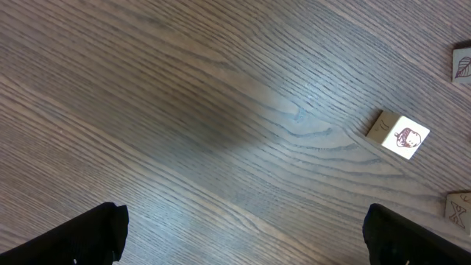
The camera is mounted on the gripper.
Please estimate the fingertips' distance from the cream picture cube at x=458, y=199.

270 millimetres

